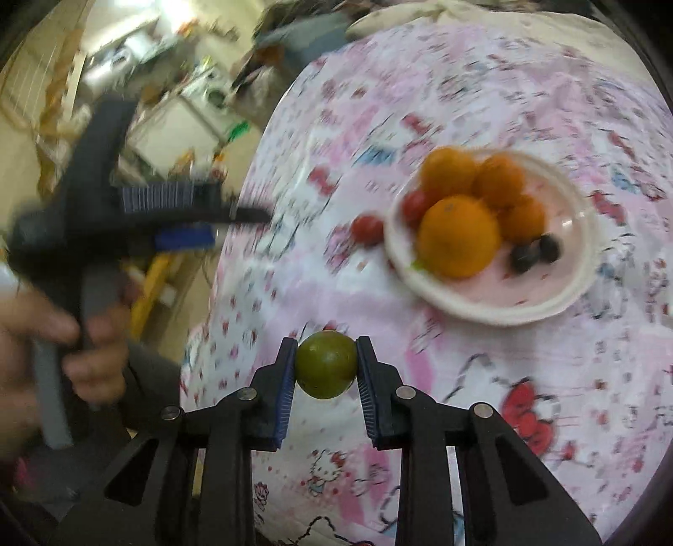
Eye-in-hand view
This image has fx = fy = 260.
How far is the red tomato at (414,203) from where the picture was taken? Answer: 0.204 m.
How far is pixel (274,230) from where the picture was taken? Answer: 0.275 m.
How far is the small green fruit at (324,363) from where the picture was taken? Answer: 0.104 m.
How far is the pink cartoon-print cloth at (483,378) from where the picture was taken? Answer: 0.144 m.
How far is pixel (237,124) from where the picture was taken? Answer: 2.325 m.
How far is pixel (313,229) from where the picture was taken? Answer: 0.264 m.
